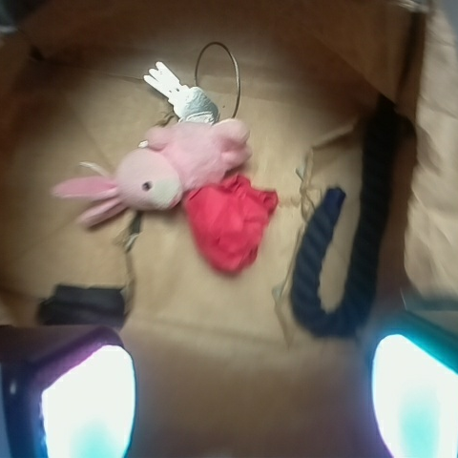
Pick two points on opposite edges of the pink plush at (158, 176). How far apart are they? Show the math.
Real size ≈ 4.2 cm
Edge pixels: (142, 145), (173, 205)
Apparent size = sqrt((173 - 142)^2 + (205 - 145)^2) = 68 px
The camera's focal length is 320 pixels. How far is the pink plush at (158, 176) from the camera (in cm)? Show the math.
Distance = focal length * real size / apparent size = 320 * 4.2 / 68 = 19.8 cm
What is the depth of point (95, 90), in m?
0.218
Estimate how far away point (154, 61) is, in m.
0.218
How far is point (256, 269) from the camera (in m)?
0.209
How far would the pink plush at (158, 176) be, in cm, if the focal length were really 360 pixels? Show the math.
Distance = focal length * real size / apparent size = 360 * 4.2 / 68 = 22.2 cm
